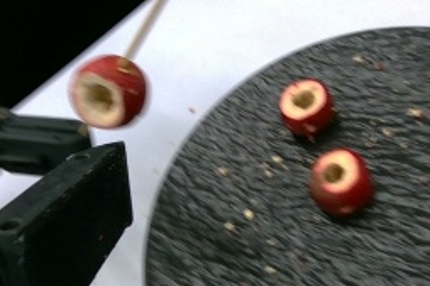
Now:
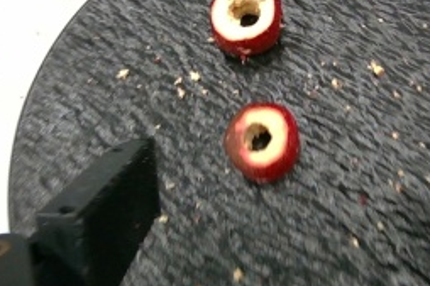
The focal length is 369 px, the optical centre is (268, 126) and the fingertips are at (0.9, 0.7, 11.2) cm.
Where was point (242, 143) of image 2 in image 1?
[323, 180]
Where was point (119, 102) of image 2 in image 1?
[223, 189]
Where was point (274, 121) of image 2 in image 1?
[345, 158]
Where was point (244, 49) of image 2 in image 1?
[309, 126]
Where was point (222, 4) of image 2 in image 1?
[287, 99]
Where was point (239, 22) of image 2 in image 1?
[302, 109]
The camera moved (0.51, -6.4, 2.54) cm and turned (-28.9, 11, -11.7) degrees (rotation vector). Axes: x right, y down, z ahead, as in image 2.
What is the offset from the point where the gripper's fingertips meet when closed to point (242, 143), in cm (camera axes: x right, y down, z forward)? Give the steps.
Same point in image 1: (323, 180)
Lens distortion: small
With the camera's turn undone = (323, 180) rotated by (28.9, -11, 11.7) degrees = (259, -8)
Shift in y = -8 - 143 = -151 px
Pixels from centre = -8 - 126 = -134 px
Depth = (focal length * move down - pixels from centre * move ahead) / shift = (369 * (-6.4) - (-134) * 2.54) / (-151) = (-2361.6 - (-340.36)) / (-151) = -2021.24 / (-151) = 13.4 cm
Right of the camera = (x - centre x) * depth / focal length = (242 - 268) * 13.4 / 369 = -0.9 cm
Down from the camera = (y - centre y) * depth / focal length = (143 - 126) * 13.4 / 369 = 0.6 cm
From the fingertips = (right, down, depth) - fingertips = (-0.9, 0.6, 13.4) - (0.9, 0.7, 11.2) = (-1.8, -0.1, 2.2) cm
Is that point where the fingertips would close? no
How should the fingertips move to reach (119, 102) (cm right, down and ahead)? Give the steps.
Same point in image 1: (223, 189)
Lens distortion: small
With the camera's turn undone = (223, 189) rotated by (28.9, -11, 11.7) degrees = (150, -23)
Shift in y = -23 - 102 = -125 px
Pixels from centre = -23 - 126 = -149 px
Depth = (focal length * move down - pixels from centre * move ahead) / shift = (369 * (-6.4) - (-149) * 2.54) / (-125) = (-2361.6 - (-378.46)) / (-125) = -1983.14 / (-125) = 15.9 cm
Right of the camera = (x - centre x) * depth / focal length = (119 - 268) * 15.9 / 369 = -6.4 cm
Down from the camera = (y - centre y) * depth / focal length = (102 - 126) * 15.9 / 369 = -1.0 cm
From the fingertips = (right, down, depth) - fingertips = (-6.4, -1.0, 15.9) - (0.9, 0.7, 11.2) = (-7.3, -1.7, 4.7) cm
Is that point where the fingertips would close? no
